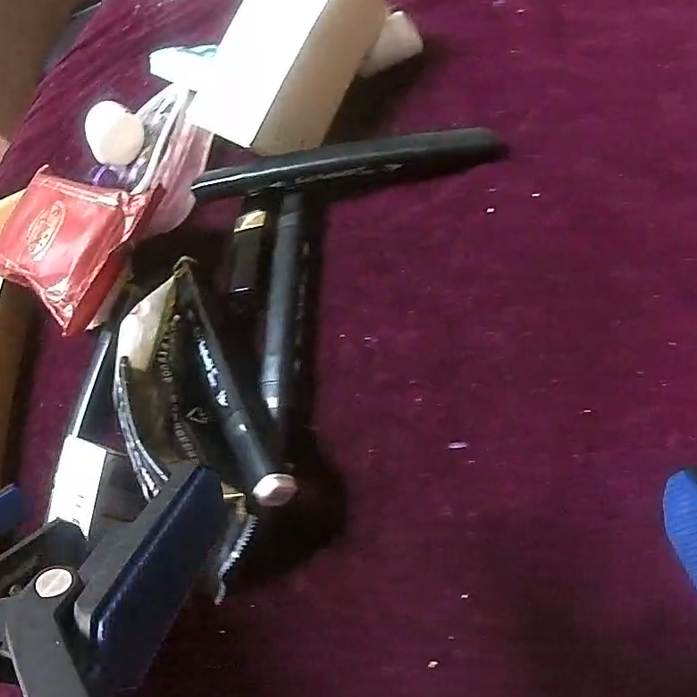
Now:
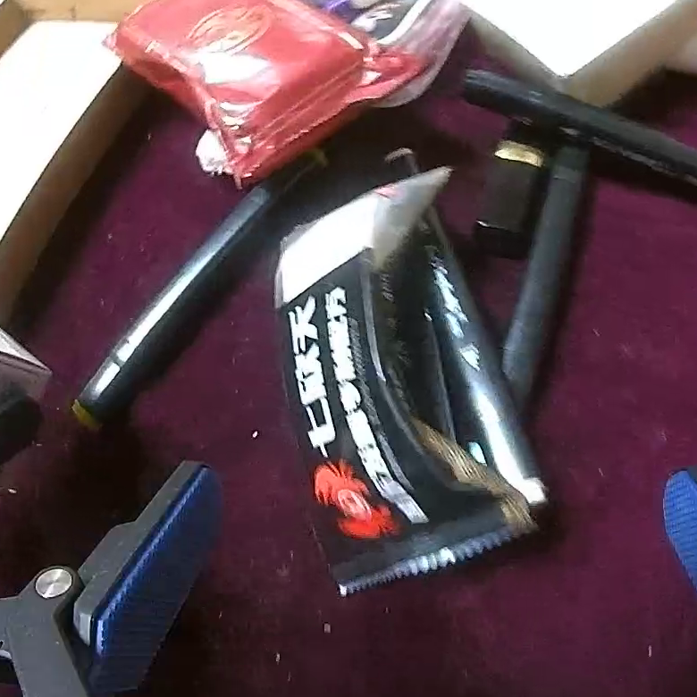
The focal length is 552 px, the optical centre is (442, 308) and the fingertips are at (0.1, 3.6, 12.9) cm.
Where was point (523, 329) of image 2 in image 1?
[277, 361]
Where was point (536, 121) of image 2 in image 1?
[256, 189]
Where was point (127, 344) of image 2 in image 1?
[59, 471]
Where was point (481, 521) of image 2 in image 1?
[234, 526]
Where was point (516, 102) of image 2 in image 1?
[227, 185]
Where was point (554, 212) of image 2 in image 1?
[282, 256]
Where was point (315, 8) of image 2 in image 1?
[88, 185]
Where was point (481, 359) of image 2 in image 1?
[231, 403]
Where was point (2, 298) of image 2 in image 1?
out of view
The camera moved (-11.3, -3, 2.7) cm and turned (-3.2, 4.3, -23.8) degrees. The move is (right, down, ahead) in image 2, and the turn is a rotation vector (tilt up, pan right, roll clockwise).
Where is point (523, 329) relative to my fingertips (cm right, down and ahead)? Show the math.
In image 1: (277, 361)
Lens distortion: small
Without the rotation = (277, 361) rotated by (3.2, -4.3, 23.8) degrees = (231, 250)
Shift in x = 231 - 523 = -292 px
Pixels from centre = 231 - 442 = -211 px
Depth = (focal length * move right - pixels from centre * move ahead) / shift = (552 * (-11.3) - (-211) * 2.7) / (-292) = (-6237.6 - (-569.7)) / (-292) = -5667.9 / (-292) = 19.4 cm
Right of the camera = (x - centre x) * depth / focal length = (523 - 442) * 19.4 / 552 = 2.8 cm
Down from the camera = (y - centre y) * depth / focal length = (329 - 308) * 19.4 / 552 = 0.7 cm
From the fingertips = (right, down, depth) - fingertips = (2.8, 0.7, 19.4) - (0.1, 3.6, 12.9) = (2.7, -2.9, 6.5) cm
Between the fingers? no
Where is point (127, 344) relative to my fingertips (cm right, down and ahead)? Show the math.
In image 1: (59, 471)
Lens distortion: too large to triangulate
Depth by eye ≈ 18.9 cm
Right of the camera ≈ -12.3 cm
Down from the camera ≈ 1.4 cm
From the fingertips = (right, down, depth) - fingertips = (-12.3, 1.4, 18.9) - (0.1, 3.6, 12.9) = (-12.4, -2.2, 6.0) cm
Between the fingers? no
